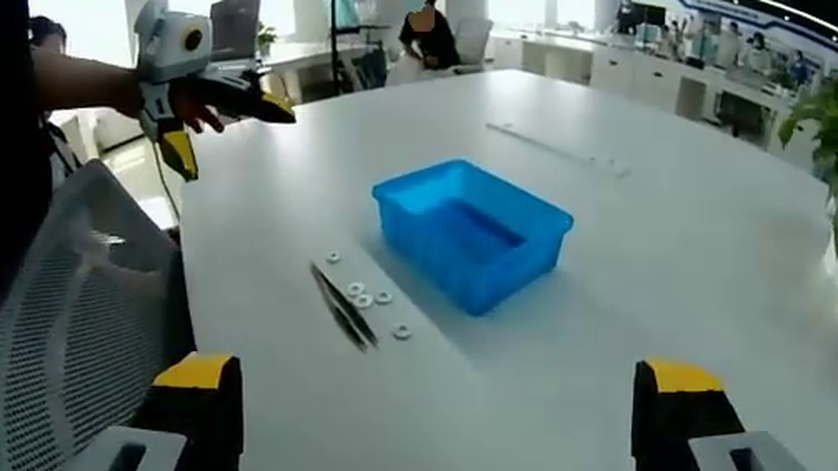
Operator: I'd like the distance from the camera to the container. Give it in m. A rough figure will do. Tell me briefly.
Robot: I'd estimate 0.37 m.
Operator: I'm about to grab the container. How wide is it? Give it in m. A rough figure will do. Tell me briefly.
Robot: Roughly 0.18 m.
